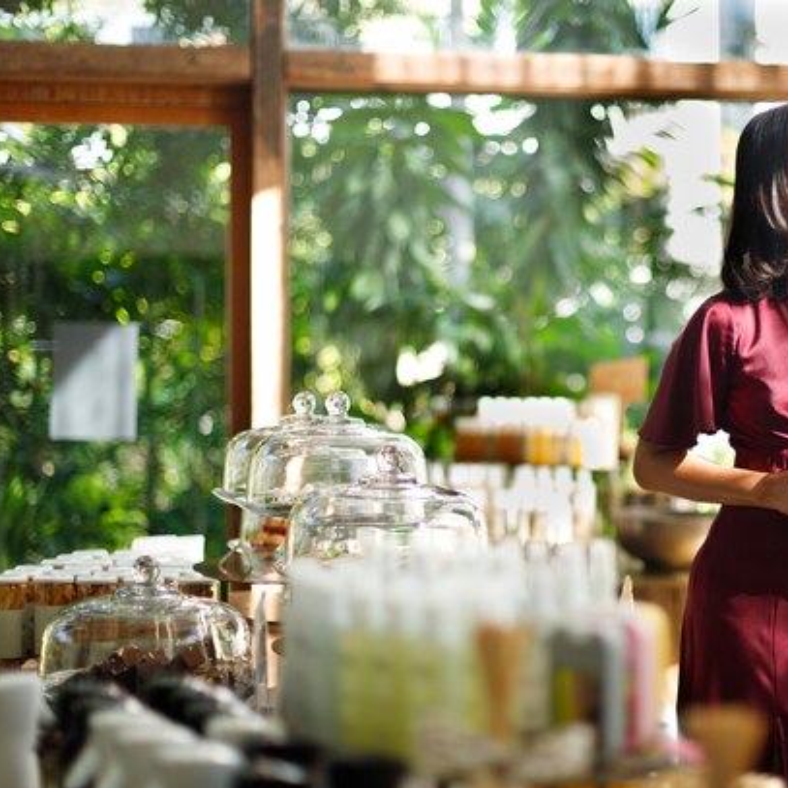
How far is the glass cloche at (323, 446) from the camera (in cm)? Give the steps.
Edges: (246, 492), (423, 451)
True size ≈ 35.1 cm
Size in pixels = √((423 - 246)² + (492 - 451)²) = 182 px
Focal length ≈ 1790 px
Distance = focal length · true size / size in pixels = 1790 · 35.1 / 182 = 345.2 cm
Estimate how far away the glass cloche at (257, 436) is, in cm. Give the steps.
Edges: (309, 390), (214, 496)
True size ≈ 30.7 cm
Size in pixels = √((309 - 214)² + (496 - 390)²) = 142 px
Distance = focal length · true size / size in pixels = 1790 · 30.7 / 142 = 387.0 cm
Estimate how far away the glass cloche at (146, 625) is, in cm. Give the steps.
Edges: (43, 632), (252, 651)
True size ≈ 27.0 cm
Size in pixels = √((252 - 43)² + (651 - 632)²) = 210 px
Distance = focal length · true size / size in pixels = 1790 · 27.0 / 210 = 230.1 cm
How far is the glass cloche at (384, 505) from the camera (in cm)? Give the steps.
Edges: (285, 541), (485, 523)
True size ≈ 29.3 cm
Size in pixels = √((485 - 285)² + (541 - 523)²) = 201 px
Distance = focal length · true size / size in pixels = 1790 · 29.3 / 201 = 260.9 cm
